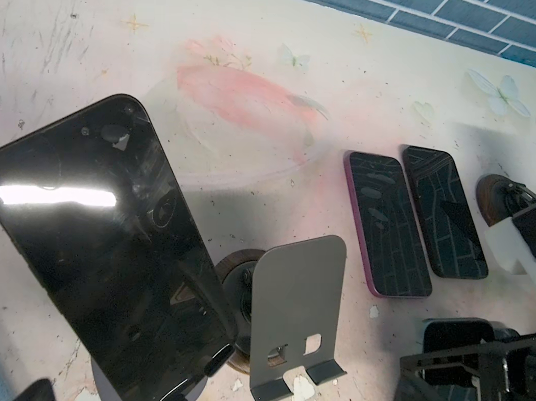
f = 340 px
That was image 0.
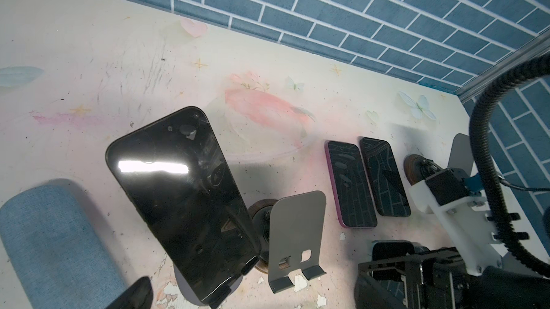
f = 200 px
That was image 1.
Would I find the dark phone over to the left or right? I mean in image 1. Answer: left
